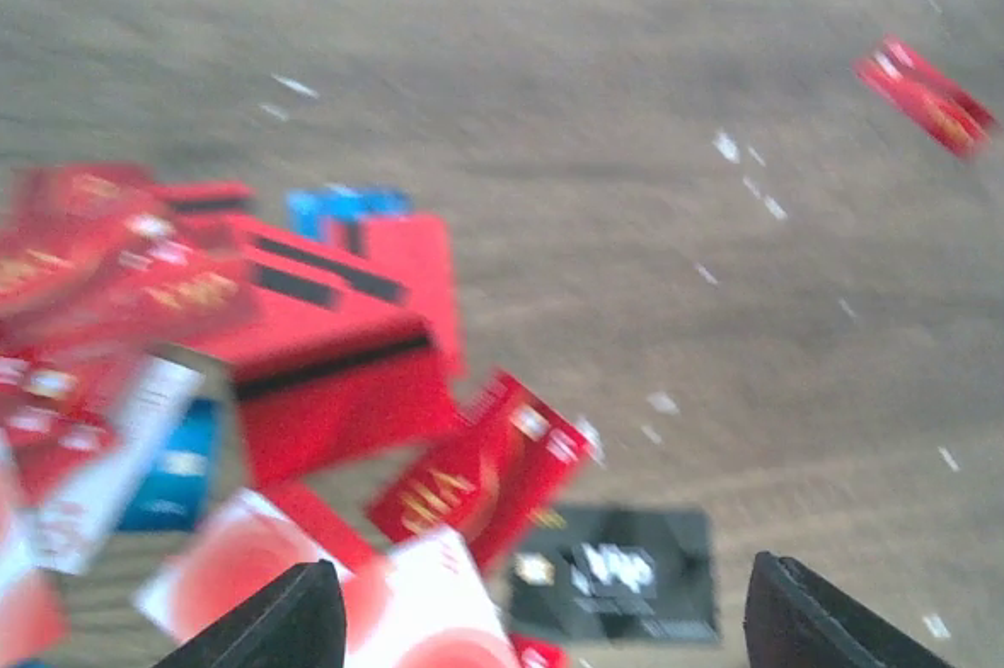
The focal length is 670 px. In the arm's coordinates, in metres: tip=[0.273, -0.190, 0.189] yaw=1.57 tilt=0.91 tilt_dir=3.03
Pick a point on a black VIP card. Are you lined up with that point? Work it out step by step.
Black VIP card: at (600, 573)
Spot straight below the gripper: (480, 656)
Gap right in the image ≈ 0.047 m
Gap up in the image ≈ 0.031 m
Image right, in the arm's axes = (cos(yaw), sin(yaw)) = (cos(1.57), sin(1.57)) = (0.001, 1.000)
Image up, in the arm's axes = (-sin(yaw), cos(yaw)) = (-1.000, 0.001)
Move = gap right · image right + gap up · image up = 0.047 · (0.001, 1.000) + 0.031 · (-1.000, 0.001) = (-0.031, 0.047) m
Goal = tip + move = (0.273, -0.190) + (-0.031, 0.047) = (0.242, -0.143) m
Length of the move = √((-0.031)² + 0.047²) = 0.056 m
Lined up (within 0.02 m)? 0.056 ≥ 0.02, so no
